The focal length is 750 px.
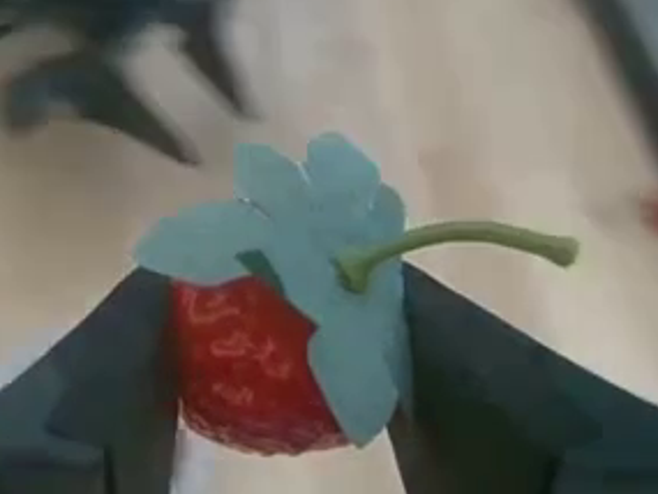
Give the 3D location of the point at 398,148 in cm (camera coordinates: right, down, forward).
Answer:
(4.3, -6.5, 50.0)

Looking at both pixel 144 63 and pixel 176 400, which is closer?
pixel 176 400

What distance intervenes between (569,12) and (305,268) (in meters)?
0.53

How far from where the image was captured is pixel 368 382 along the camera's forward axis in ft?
0.29

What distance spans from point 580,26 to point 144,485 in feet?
1.80

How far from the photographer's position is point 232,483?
1.286 ft

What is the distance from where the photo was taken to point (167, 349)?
9.3 centimetres

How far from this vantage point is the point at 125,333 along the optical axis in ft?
0.26

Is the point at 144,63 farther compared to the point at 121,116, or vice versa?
the point at 144,63

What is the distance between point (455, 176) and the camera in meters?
0.49

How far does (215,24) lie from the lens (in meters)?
0.43

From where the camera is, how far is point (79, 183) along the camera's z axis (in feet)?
1.54

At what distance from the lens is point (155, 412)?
86mm

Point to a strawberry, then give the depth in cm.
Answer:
[245, 361], 8.9 cm

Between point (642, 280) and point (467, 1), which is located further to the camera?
point (467, 1)

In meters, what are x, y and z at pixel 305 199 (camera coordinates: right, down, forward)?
(-0.003, -0.006, 0.096)

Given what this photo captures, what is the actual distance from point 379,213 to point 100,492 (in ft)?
0.17

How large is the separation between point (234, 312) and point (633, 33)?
0.53 metres
